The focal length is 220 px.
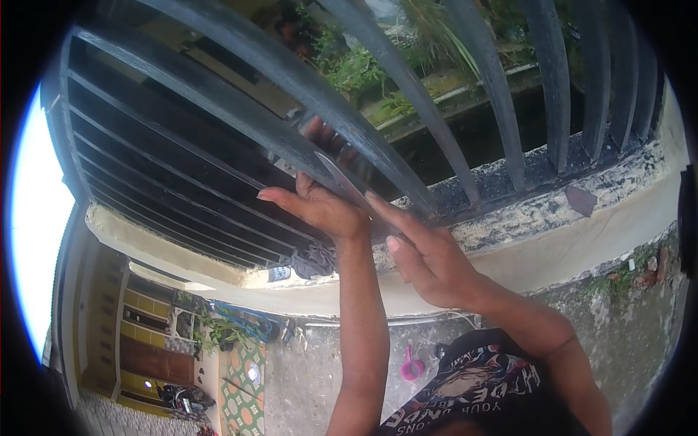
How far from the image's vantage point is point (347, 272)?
271mm

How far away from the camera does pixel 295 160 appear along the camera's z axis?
0.205 metres

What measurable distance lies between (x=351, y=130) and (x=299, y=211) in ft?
0.299

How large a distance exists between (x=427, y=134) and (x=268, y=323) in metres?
2.602

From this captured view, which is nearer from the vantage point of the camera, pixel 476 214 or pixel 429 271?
pixel 429 271

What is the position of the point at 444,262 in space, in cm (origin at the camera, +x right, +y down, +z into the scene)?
(8.6, 4.0, 20.1)

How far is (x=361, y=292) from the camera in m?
0.282

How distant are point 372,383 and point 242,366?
12.045ft

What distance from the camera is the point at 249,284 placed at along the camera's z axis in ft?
1.990

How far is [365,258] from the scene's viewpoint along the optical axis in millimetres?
274

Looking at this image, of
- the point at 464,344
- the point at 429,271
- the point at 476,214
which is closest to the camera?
the point at 429,271

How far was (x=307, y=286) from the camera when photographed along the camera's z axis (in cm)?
46.4

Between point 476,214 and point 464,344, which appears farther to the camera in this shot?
point 464,344

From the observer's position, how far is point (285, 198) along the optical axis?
202 millimetres

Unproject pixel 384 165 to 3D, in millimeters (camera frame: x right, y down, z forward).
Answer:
(28, -54, 210)

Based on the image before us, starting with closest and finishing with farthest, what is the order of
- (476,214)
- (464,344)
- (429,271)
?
1. (429,271)
2. (476,214)
3. (464,344)

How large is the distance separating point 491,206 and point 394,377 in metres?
1.645

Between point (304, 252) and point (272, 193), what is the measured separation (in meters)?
0.246

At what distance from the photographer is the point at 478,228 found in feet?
0.925

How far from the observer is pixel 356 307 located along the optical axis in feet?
0.948

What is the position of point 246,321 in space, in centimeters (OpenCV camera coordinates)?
(-132.5, 122.9, 231.6)

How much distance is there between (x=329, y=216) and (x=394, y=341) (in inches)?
63.04

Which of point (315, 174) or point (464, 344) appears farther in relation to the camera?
point (464, 344)
